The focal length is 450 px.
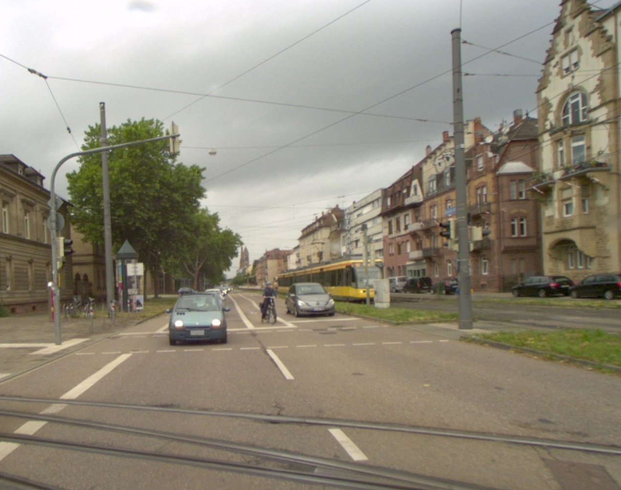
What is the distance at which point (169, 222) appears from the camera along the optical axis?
37698 mm

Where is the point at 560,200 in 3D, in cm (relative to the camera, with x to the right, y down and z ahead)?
(1715, -292, 3832)

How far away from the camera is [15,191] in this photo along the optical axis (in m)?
27.8

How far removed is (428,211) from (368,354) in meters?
52.6

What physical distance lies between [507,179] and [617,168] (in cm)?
1239

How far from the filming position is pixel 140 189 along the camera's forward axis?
3497 centimetres

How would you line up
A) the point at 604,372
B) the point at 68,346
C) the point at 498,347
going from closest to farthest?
1. the point at 604,372
2. the point at 498,347
3. the point at 68,346

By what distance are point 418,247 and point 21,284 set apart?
49.9m

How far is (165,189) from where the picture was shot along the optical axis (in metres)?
37.3

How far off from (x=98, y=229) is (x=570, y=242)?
36.6 meters

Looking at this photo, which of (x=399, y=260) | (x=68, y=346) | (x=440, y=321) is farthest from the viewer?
(x=399, y=260)

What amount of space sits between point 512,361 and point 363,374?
325cm

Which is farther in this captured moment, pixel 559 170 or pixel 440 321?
pixel 559 170

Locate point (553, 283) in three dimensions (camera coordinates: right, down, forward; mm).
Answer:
(15301, 2772, 34412)

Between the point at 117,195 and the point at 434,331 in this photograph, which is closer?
the point at 434,331

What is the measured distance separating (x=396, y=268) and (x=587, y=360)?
63.8 m

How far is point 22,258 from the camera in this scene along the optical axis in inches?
1087

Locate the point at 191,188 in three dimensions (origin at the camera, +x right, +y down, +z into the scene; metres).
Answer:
(-10.68, -4.97, 38.28)

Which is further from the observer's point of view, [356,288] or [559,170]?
[559,170]

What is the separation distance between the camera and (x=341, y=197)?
29.0 m

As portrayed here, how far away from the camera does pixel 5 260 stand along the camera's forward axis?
25227 mm

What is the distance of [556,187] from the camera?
38.6m

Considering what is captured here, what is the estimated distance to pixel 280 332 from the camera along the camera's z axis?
51.4 feet
